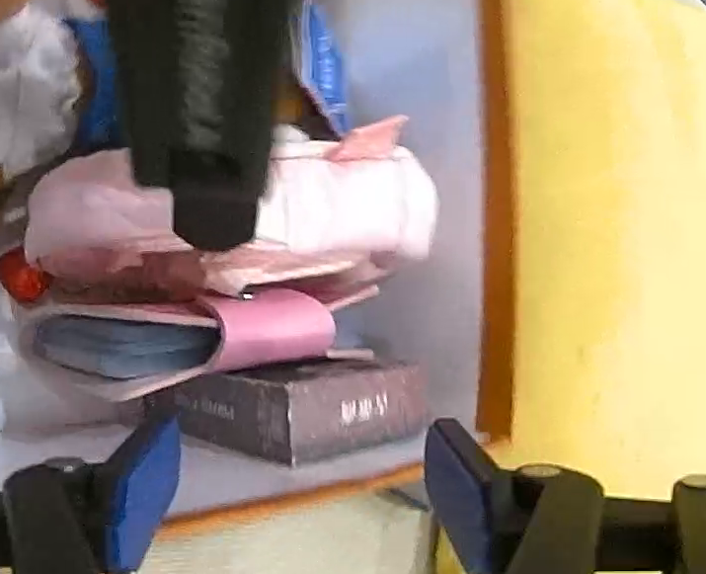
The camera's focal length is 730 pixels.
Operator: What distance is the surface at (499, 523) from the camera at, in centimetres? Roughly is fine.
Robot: 10 cm.
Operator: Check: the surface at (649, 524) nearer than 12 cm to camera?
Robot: Yes.
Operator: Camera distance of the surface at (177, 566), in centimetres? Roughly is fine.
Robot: 27 cm.
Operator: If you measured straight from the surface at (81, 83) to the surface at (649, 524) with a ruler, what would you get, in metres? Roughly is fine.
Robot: 0.19 m.
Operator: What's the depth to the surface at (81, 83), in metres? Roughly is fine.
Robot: 0.21 m.
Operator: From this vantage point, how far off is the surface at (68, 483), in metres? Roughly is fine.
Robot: 0.09 m.
